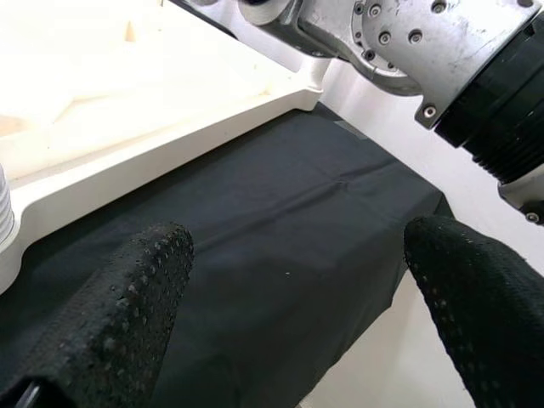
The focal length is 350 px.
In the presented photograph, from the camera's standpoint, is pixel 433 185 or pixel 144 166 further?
pixel 433 185

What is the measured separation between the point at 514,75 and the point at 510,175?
42 millimetres

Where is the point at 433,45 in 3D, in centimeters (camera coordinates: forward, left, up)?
(13.5, -6.3, 6.2)

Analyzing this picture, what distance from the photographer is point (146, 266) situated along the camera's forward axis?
0.234ft

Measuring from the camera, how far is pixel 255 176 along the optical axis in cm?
31.4

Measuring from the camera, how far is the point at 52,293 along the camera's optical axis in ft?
0.549

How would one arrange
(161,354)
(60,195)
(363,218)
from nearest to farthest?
(161,354), (60,195), (363,218)

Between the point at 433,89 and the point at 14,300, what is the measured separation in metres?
0.209

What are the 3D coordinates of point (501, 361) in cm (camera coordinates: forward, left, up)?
(6.2, -4.1, -2.9)

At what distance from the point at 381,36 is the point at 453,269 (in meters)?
0.114

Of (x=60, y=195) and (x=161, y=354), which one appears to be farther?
(x=60, y=195)

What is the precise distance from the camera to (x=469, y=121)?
5.46 inches

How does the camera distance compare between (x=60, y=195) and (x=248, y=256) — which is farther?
(x=248, y=256)

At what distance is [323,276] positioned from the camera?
0.812 ft

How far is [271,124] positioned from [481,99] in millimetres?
308

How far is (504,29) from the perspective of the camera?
12.1 centimetres

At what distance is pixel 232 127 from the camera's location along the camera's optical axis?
1.122ft

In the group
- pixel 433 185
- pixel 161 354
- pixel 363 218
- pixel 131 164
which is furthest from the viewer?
pixel 433 185

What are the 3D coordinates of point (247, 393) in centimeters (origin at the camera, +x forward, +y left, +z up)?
(17.5, 1.4, -9.8)

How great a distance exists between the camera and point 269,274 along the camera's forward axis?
228 mm

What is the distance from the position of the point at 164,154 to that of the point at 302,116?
0.873 feet

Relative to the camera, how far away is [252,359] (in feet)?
0.598

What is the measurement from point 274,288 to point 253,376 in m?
0.056
